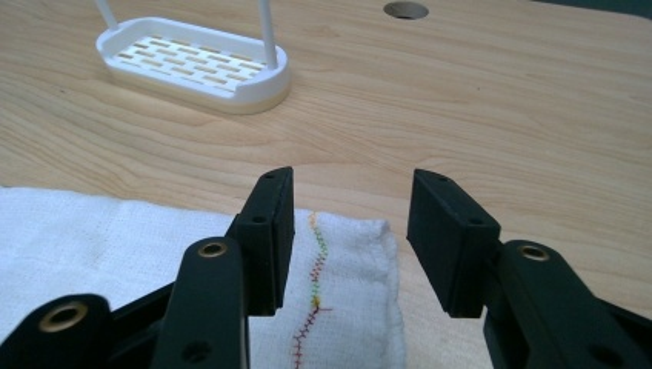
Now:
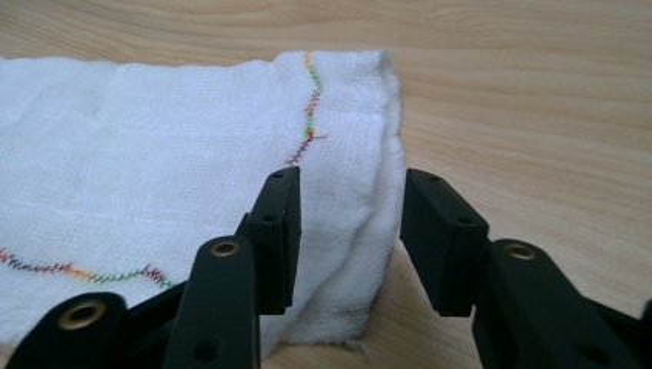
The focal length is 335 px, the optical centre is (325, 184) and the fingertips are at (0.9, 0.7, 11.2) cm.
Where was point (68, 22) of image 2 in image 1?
[70, 140]
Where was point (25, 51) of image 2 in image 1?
[21, 170]
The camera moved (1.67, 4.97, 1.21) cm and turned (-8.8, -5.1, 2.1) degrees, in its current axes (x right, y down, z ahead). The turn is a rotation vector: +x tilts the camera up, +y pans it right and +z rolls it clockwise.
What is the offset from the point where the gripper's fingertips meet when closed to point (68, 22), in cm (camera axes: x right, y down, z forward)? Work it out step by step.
Same point in image 1: (70, 140)
Lens distortion: small
Without the rotation = (70, 140) rotated by (8.8, 5.1, -2.1) degrees = (105, 99)
Parallax in y = 99 - 22 = 77 px
Pixels from centre = 99 - 184 = -85 px
Depth = (focal length * move down - pixels from centre * move ahead) / parallax = (335 * 4.97 - (-85) * 1.21) / 77 = (1664.95 - (-102.85)) / 77 = 1767.8 / 77 = 23.0 cm
Right of the camera: about -17.8 cm
Down from the camera: about -11.2 cm
From the fingertips = (right, down, depth) - fingertips = (-17.8, -11.2, 23.0) - (0.9, 0.7, 11.2) = (-18.7, -11.9, 11.8) cm
Between the fingers? no
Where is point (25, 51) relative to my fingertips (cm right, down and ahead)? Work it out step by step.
Same point in image 1: (21, 170)
Lens distortion: small
Without the rotation = (21, 170) rotated by (8.8, 5.1, -2.1) degrees = (66, 131)
Parallax in y = 131 - 51 = 80 px
Pixels from centre = 131 - 184 = -53 px
Depth = (focal length * move down - pixels from centre * move ahead) / parallax = (335 * 4.97 - (-53) * 1.21) / 80 = (1664.95 - (-64.13)) / 80 = 1729.08 / 80 = 21.6 cm
Right of the camera: about -19.5 cm
Down from the camera: about -8.6 cm
From the fingertips = (right, down, depth) - fingertips = (-19.5, -8.6, 21.6) - (0.9, 0.7, 11.2) = (-20.4, -9.3, 10.4) cm
Between the fingers? no
